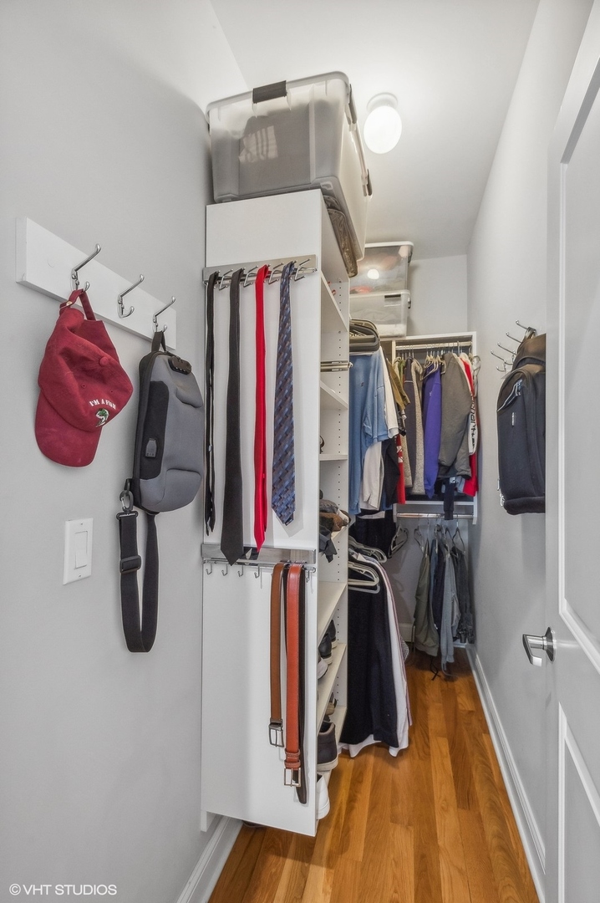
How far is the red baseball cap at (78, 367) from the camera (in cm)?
76.0
